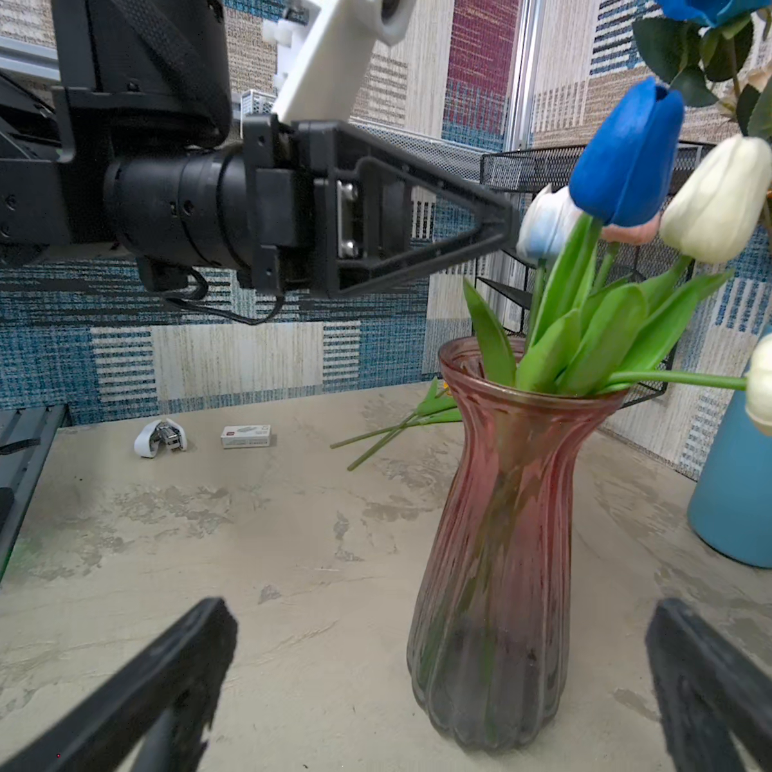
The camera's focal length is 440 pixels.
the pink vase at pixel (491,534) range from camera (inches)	9.0
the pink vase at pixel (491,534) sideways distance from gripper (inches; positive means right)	1.1
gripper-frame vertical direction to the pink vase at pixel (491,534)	down
